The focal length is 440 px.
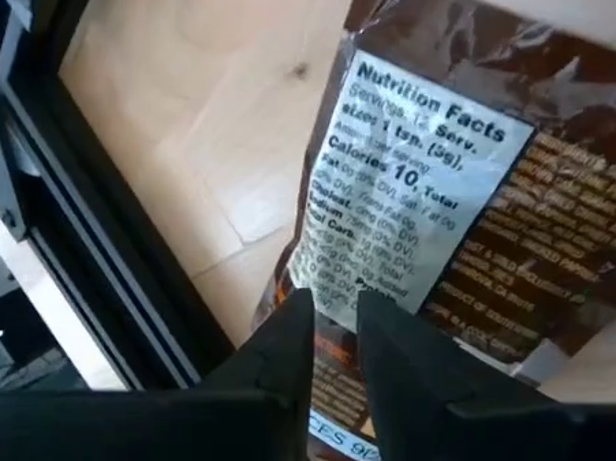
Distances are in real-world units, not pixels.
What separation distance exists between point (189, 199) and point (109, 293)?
0.077 metres

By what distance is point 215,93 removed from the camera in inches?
5.26

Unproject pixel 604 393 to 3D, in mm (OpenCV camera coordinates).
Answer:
(70, 39, 107)

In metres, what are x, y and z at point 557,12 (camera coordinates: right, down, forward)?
(0.045, -0.039, 0.082)

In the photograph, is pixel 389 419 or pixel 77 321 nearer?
pixel 389 419

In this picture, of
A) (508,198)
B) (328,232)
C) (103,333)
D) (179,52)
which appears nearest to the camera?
(508,198)

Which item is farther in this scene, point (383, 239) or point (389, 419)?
point (383, 239)

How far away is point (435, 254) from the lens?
100 millimetres

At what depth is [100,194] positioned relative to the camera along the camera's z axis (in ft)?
0.572

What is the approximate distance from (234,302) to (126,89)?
89 millimetres

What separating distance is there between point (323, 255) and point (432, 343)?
0.140 feet

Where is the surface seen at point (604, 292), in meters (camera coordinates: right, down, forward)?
(0.059, 0.012, 0.091)

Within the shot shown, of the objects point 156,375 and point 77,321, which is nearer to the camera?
point 156,375

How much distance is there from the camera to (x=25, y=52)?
15.1 centimetres

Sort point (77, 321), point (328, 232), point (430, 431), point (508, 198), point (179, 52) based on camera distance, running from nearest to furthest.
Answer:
point (430, 431) < point (508, 198) < point (328, 232) < point (179, 52) < point (77, 321)

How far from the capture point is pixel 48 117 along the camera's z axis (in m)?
0.169

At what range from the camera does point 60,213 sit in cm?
19.4

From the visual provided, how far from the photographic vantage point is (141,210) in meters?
0.179

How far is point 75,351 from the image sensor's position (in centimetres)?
29.9

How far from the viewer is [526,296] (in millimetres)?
97

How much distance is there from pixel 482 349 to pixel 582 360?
0.025 metres

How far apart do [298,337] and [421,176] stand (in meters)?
0.045
